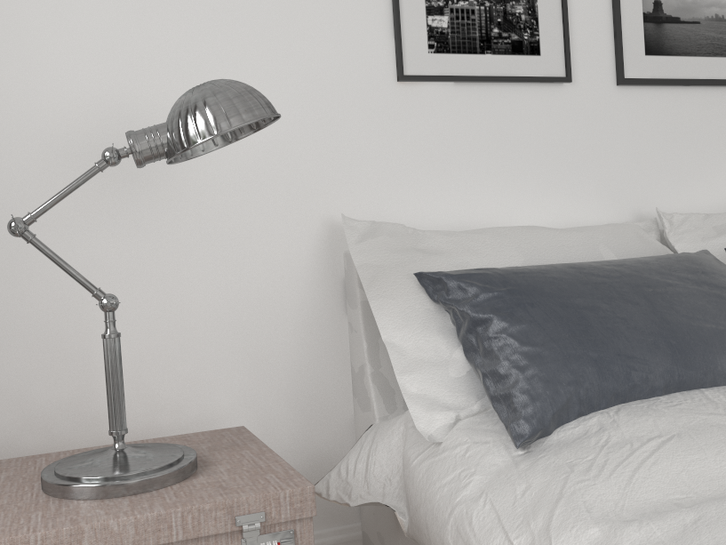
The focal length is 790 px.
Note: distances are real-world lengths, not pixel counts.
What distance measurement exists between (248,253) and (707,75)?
1.56 m

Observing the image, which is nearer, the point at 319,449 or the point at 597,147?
the point at 319,449

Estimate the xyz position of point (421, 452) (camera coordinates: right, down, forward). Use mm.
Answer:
(118, 364, 1599)

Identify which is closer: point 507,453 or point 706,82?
point 507,453

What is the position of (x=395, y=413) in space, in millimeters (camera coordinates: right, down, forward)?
(80, 344, 1927)

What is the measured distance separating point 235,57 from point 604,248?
1.04m

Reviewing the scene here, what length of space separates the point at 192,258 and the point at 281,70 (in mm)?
526

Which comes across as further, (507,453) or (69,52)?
(69,52)

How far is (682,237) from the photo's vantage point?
2.25 meters

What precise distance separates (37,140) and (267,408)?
0.84 meters

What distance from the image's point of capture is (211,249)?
6.31ft

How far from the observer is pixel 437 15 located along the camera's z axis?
2139 mm

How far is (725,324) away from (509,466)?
0.60 m

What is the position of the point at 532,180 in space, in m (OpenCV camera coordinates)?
(0.48, -0.26, 2.26)

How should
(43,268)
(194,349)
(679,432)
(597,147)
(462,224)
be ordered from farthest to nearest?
(597,147)
(462,224)
(194,349)
(43,268)
(679,432)

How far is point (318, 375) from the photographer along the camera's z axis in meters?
2.03

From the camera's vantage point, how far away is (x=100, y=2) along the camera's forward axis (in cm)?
182

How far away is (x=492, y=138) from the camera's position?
2211mm

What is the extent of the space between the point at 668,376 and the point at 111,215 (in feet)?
4.15

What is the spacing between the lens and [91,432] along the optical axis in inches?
71.7

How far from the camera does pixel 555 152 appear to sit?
2288 mm

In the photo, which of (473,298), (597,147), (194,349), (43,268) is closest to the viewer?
(473,298)

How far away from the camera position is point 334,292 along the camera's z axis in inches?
80.4
